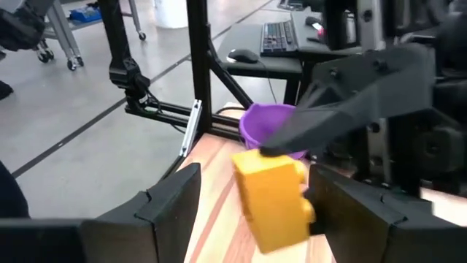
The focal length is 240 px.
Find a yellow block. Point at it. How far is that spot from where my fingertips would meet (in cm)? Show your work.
Where the fingertips would meet: at (257, 172), depth ≈ 10.9 cm
Yellow block: at (270, 176), depth ≈ 8.7 cm
Ahead = object depth - fingertip depth = 8.7 - 10.9 = -2.2 cm
Right of the fingertips ≈ 0.3 cm
Down from the fingertips ≈ -0.2 cm
Total distance = √(ahead² + right² + down²) = √((-2.2)² + 0.3² + (-0.2)²) = 2.2 cm
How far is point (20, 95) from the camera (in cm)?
243.1
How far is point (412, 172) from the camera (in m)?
0.134
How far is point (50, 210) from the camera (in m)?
1.413
